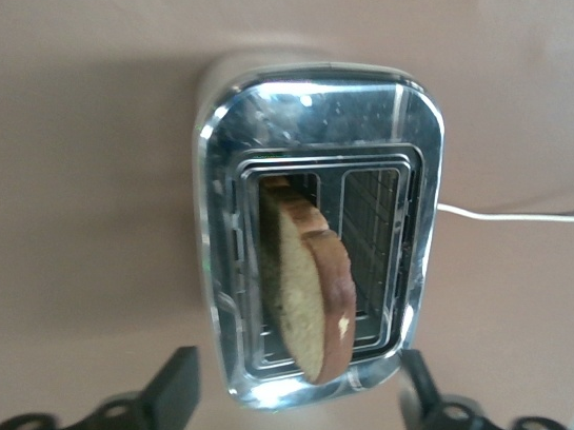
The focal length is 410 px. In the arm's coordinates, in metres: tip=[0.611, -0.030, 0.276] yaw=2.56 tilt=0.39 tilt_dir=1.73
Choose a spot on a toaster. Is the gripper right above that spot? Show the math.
Toaster: pixel (352, 132)
Going straight down, the gripper lands at: (265, 246)
Error right in the picture ≈ 0.054 m
Error up in the picture ≈ 0.071 m
Picture right, in the arm's axes = (cos(yaw), sin(yaw)) = (cos(2.56), sin(2.56)) = (-0.836, 0.549)
Picture up, in the arm's axes = (-sin(yaw), cos(yaw)) = (-0.549, -0.836)
Move = error right × picture right + error up × picture up = 0.054 × (-0.836, 0.549) + 0.071 × (-0.549, -0.836) = (-0.084, -0.030) m
New position = tip + move = (0.611, -0.030) + (-0.084, -0.030) = (0.527, -0.060) m
Distance to move = √((-0.084)² + (-0.030)²) = 0.089 m
Lined up (within 0.02 m)? 0.089 ≥ 0.02, so no
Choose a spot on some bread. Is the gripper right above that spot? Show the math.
Bread: pixel (308, 282)
Going straight down, the gripper lands at: (265, 246)
Error right in the picture ≈ 0.017 m
Error up in the picture ≈ -0.003 m
Picture right, in the arm's axes = (cos(yaw), sin(yaw)) = (cos(2.56), sin(2.56)) = (-0.836, 0.549)
Picture up, in the arm's axes = (-sin(yaw), cos(yaw)) = (-0.549, -0.836)
Move = error right × picture right + error up × picture up = 0.017 × (-0.836, 0.549) + (-0.003) × (-0.549, -0.836) = (-0.013, 0.012) m
New position = tip + move = (0.611, -0.030) + (-0.013, 0.012) = (0.598, -0.018) m
Distance to move = √((-0.013)² + 0.012²) = 0.018 m
Lined up (within 0.02 m)? 0.018 < 0.02, so yes
